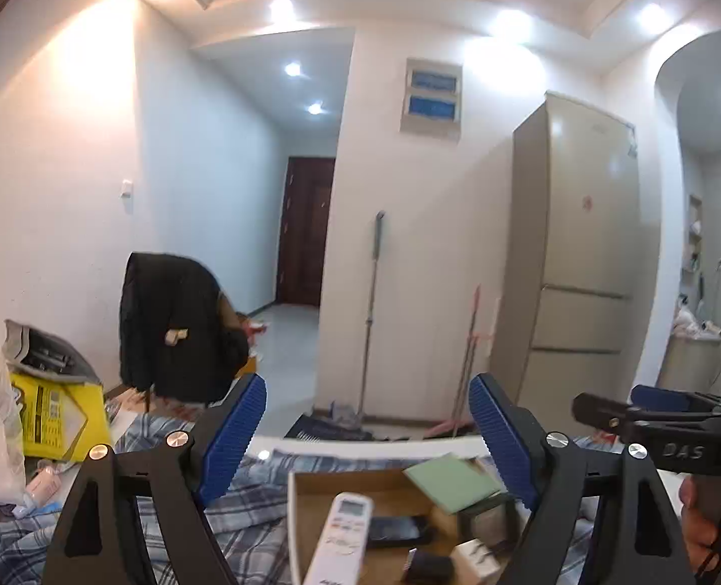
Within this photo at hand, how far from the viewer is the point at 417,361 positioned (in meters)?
1.595

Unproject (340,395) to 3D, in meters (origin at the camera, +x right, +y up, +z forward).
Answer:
(-0.116, -0.582, 1.671)

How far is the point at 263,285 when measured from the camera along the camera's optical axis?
12.796ft

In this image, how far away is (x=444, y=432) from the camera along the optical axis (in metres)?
1.396

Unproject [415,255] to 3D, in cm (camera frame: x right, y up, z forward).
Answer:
(27.8, 18.5, 153.9)

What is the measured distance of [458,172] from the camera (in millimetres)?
1461

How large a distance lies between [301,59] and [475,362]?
2.464 meters

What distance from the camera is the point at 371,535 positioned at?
240 mm

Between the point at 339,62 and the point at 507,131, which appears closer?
the point at 507,131

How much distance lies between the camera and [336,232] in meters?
1.565

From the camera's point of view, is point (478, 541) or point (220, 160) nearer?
point (478, 541)

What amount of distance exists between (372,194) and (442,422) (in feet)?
4.326

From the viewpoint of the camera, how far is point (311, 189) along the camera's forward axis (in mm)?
4108

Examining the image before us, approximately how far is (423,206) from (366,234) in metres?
0.325

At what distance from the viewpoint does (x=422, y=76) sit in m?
1.390

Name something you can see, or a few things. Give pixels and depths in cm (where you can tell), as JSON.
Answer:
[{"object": "mop", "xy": [377, 246], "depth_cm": 153.1}, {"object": "white remote", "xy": [338, 547], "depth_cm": 20.4}, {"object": "beige fridge", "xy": [579, 255], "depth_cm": 98.5}, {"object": "black jacket", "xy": [177, 326], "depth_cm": 117.2}, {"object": "yellow box", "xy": [57, 421]}, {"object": "black phone", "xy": [398, 529], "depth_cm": 24.8}]

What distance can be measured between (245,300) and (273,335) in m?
0.624

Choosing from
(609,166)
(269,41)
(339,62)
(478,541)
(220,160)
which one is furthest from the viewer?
(220,160)
